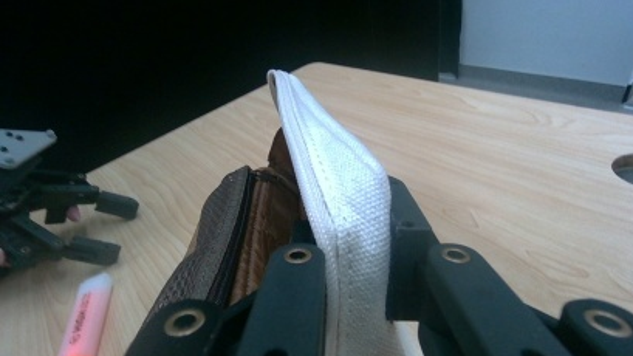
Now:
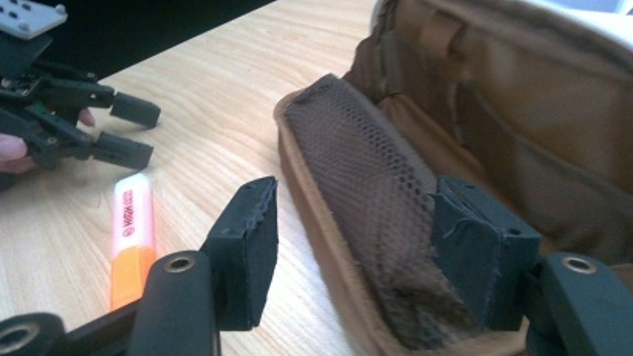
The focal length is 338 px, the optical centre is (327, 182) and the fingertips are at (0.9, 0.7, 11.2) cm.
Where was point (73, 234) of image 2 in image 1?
[37, 332]
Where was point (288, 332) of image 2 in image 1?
out of view
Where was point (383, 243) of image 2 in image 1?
out of view
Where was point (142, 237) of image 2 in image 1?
[84, 345]
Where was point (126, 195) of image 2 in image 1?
[84, 297]
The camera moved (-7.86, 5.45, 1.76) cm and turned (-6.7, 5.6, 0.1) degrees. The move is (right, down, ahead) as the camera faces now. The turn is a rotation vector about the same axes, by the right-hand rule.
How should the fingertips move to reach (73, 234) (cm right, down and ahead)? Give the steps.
Match in image 1: (37, 332)
Lens distortion: small
Corrected for the turn = (37, 332) rotated by (6.7, -5.6, -0.1) degrees = (-10, 299)
Disparity in x = -10 − 73 = -83 px
Pixels from centre = -10 − 327 = -337 px
Depth = (focal length × move right − pixels from centre × move ahead) / disparity = (338 × (-7.86) − (-337) × 1.76) / (-83) = (-2656.68 − (-593.12)) / (-83) = -2063.56 / (-83) = 24.9 cm
Right of the camera ≈ -18.9 cm
Down from the camera ≈ 3.9 cm
Offset = (right, down, depth) − fingertips = (-18.9, 3.9, 24.9) − (0.9, 0.7, 11.2) = (-19.8, 3.2, 13.7) cm
Between the fingers? no
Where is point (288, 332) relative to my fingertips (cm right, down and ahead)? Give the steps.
Match in image 1: out of view, so can't triangulate
Depth by eye ≈ 17.3 cm
Right of the camera = (x − centre x) × depth / focal length = (288 − 327) × 17.3 / 338 = -2.0 cm
Down from the camera = (y − centre y) × depth / focal length = (332 − 182) × 17.3 / 338 = 7.7 cm
Offset = (right, down, depth) − fingertips = (-2.0, 7.7, 17.3) − (0.9, 0.7, 11.2) = (-2.9, 7.0, 6.1) cm
Between the fingers? no
